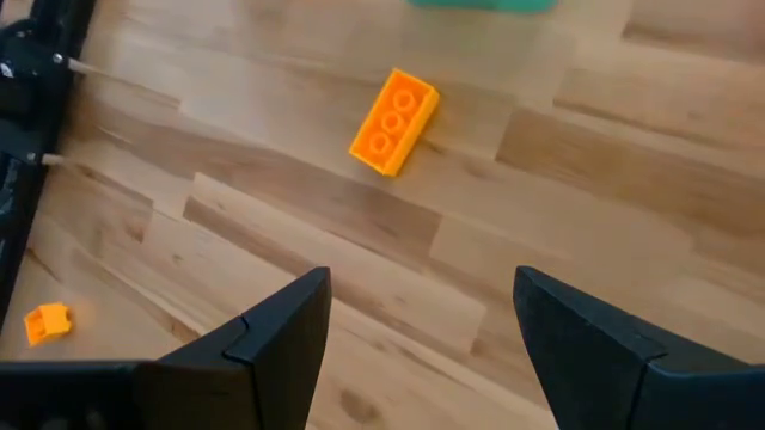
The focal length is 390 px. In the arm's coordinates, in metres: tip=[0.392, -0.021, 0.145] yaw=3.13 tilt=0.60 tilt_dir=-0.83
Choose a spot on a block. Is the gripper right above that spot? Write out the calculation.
Block: at (392, 122)
Spot straight below the gripper: (510, 260)
Gap right in the image ≈ -0.071 m
Gap up in the image ≈ 0.092 m
Image right, in the arm's axes = (cos(yaw), sin(yaw)) = (cos(3.13), sin(3.13)) = (-1.000, 0.012)
Image up, in the arm's axes = (-sin(yaw), cos(yaw)) = (-0.012, -1.000)
Move = gap right × image right + gap up × image up = -0.071 × (-1.000, 0.012) + 0.092 × (-0.012, -1.000) = (0.070, -0.093) m
Target = tip + move = (0.392, -0.021) + (0.070, -0.093) = (0.462, -0.114) m
Distance to move = √(0.070² + (-0.093)²) = 0.116 m
Lined up (within 0.02 m)? 0.116 ≥ 0.02, so no
